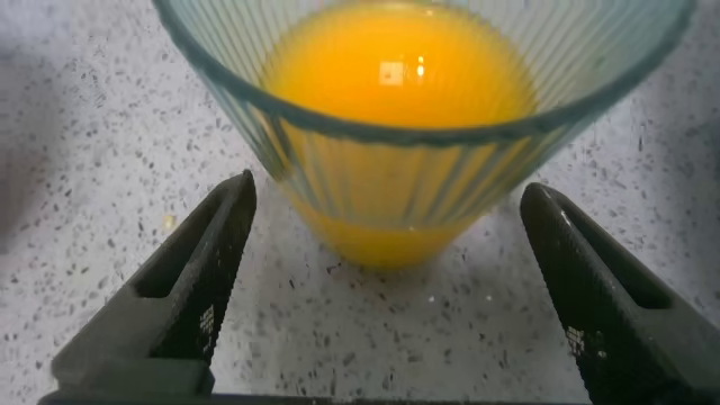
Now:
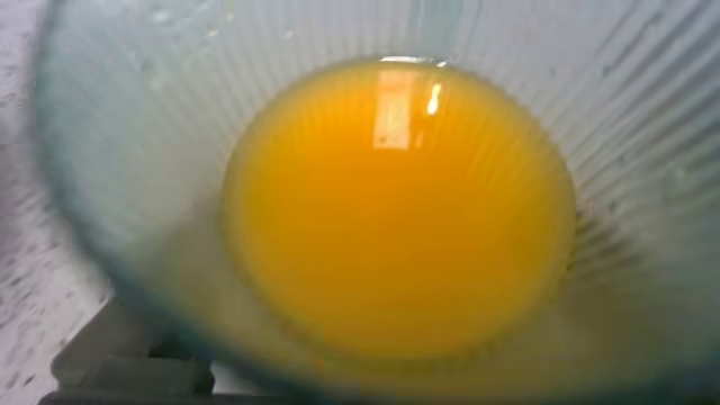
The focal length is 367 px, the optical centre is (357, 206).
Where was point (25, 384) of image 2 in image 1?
[82, 272]
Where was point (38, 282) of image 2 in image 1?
[87, 194]
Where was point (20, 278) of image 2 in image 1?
[72, 190]
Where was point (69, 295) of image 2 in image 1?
[113, 205]
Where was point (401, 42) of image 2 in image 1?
out of view
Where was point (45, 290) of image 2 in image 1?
[93, 201]
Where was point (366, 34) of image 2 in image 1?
out of view
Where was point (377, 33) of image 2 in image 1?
out of view
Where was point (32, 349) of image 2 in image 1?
[85, 246]
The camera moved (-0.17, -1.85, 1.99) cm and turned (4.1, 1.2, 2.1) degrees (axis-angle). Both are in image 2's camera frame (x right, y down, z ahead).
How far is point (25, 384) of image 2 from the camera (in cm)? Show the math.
Match in image 1: (82, 272)
Lens distortion: small
With the camera's turn undone = (82, 272) rotated by (-4.1, -1.2, -2.1) degrees = (68, 311)
Shift in y = 311 - 384 = -73 px
Pixels from centre = 311 - 206 = 105 px
Depth = (focal length * move down - pixels from centre * move ahead) / shift = (367 * (-1.85) - 105 * 1.99) / (-73) = (-678.95 - 208.95) / (-73) = -887.9 / (-73) = 12.2 cm
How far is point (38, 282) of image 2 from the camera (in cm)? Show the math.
Match in image 1: (87, 194)
Lens distortion: small
With the camera's turn undone = (87, 194) rotated by (-4.1, -1.2, -2.1) degrees = (75, 231)
Shift in y = 231 - 282 = -51 px
Pixels from centre = 231 - 206 = 25 px
Depth = (focal length * move down - pixels from centre * move ahead) / shift = (367 * (-1.85) - 25 * 1.99) / (-51) = (-678.95 - 49.75) / (-51) = -728.7 / (-51) = 14.3 cm
